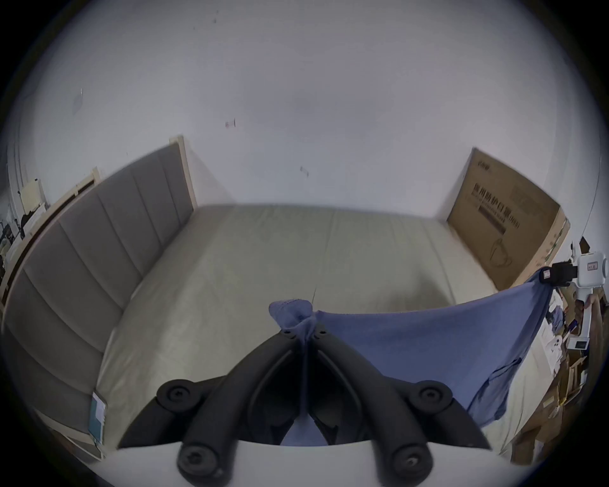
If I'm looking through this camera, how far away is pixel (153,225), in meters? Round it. 0.53m
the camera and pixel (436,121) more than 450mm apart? Yes
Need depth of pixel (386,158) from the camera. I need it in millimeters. 728mm
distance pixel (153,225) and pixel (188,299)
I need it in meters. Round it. 0.35m
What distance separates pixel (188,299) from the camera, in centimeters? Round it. 43cm
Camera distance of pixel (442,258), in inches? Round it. 25in
